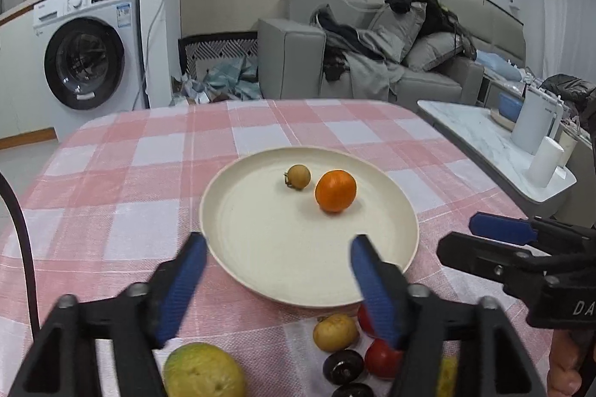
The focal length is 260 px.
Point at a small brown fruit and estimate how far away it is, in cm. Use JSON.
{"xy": [298, 176], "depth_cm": 26.7}
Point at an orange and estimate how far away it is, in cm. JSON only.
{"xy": [336, 191], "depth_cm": 23.4}
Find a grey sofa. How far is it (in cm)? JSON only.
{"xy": [428, 87], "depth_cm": 124.3}
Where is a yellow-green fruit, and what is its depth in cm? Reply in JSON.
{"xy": [204, 382], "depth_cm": 9.0}
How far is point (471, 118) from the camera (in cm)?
80.1
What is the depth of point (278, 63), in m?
1.137
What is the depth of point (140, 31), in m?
1.008
